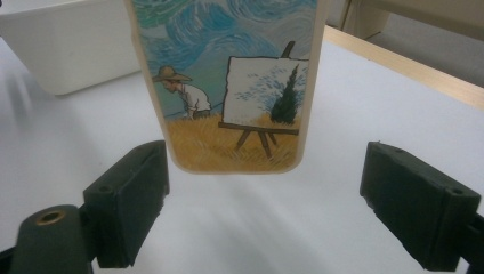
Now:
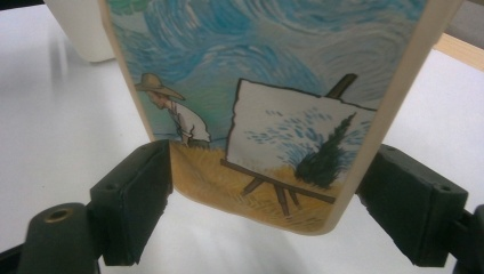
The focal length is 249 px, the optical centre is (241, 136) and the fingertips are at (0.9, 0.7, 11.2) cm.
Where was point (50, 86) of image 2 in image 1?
[14, 121]
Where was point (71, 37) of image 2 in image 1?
[35, 74]
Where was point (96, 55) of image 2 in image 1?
[63, 88]
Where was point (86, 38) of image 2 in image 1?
[52, 73]
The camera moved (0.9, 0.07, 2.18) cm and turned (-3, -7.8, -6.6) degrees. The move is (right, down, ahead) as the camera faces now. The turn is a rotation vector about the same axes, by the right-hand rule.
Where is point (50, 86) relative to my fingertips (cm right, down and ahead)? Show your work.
In image 1: (14, 121)
Lens distortion: small
Without the rotation = (14, 121) rotated by (3, 7.8, 6.6) degrees = (72, 88)
Disparity in x = 72 − 50 = 22 px
Pixels from centre = 72 − 241 = -169 px
Depth = (focal length × move right − pixels from centre × move ahead) / disparity = (249 × 0.9 − (-169) × 2.18) / 22 = (224.1 − (-368.42)) / 22 = 592.52 / 22 = 26.9 cm
Right of the camera ≈ -20.9 cm
Down from the camera ≈ -5.5 cm
From the fingertips = (right, down, depth) − fingertips = (-20.9, -5.5, 26.9) − (0.9, 0.7, 11.2) = (-21.8, -6.2, 15.7) cm
Between the fingers? no
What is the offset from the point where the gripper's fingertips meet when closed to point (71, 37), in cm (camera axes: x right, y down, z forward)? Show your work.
In image 1: (35, 74)
Lens distortion: small
Without the rotation = (35, 74) rotated by (3, 7.8, 6.6) degrees = (92, 47)
Disparity in x = 92 − 71 = 21 px
Pixels from centre = 92 − 241 = -149 px
Depth = (focal length × move right − pixels from centre × move ahead) / disparity = (249 × 0.9 − (-149) × 2.18) / 21 = (224.1 − (-324.82)) / 21 = 548.92 / 21 = 26.1 cm
Right of the camera ≈ -18.1 cm
Down from the camera ≈ -10.6 cm
From the fingertips = (right, down, depth) − fingertips = (-18.1, -10.6, 26.1) − (0.9, 0.7, 11.2) = (-19.0, -11.3, 14.9) cm
Between the fingers? no
